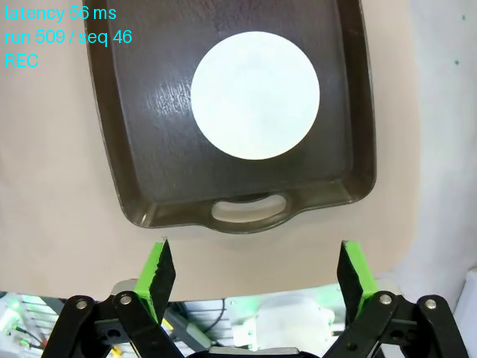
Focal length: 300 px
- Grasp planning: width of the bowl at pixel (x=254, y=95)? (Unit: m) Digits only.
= 0.112
